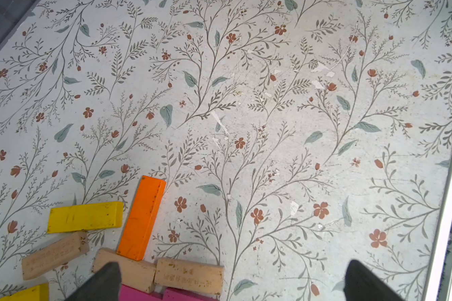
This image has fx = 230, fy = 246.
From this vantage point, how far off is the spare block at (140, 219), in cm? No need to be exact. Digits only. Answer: 27
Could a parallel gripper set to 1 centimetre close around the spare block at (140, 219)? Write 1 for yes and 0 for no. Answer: 0
